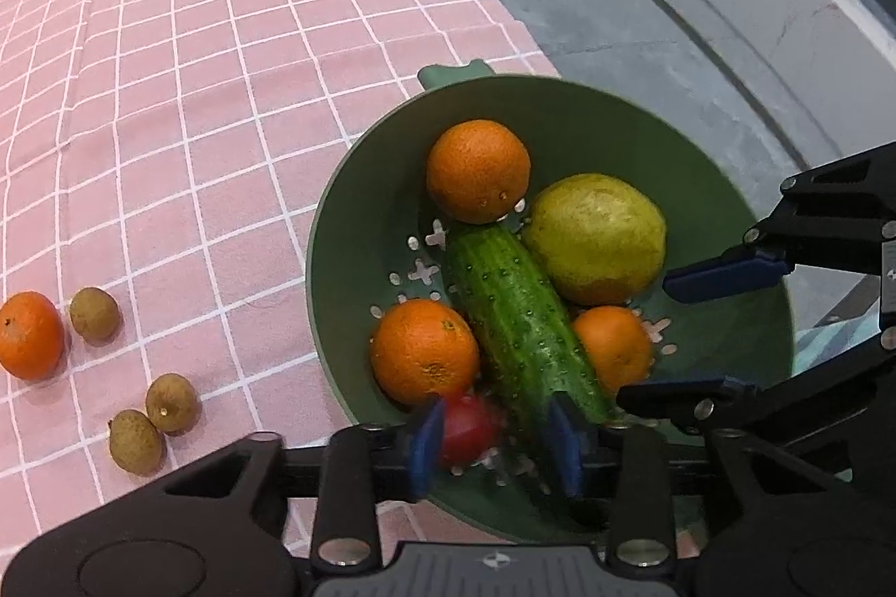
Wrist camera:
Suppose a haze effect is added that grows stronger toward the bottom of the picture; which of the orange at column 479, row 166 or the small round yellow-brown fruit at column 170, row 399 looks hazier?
the small round yellow-brown fruit
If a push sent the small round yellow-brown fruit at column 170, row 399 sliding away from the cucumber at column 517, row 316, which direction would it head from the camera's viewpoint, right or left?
left
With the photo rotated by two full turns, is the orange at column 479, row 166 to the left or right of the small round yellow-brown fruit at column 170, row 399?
right
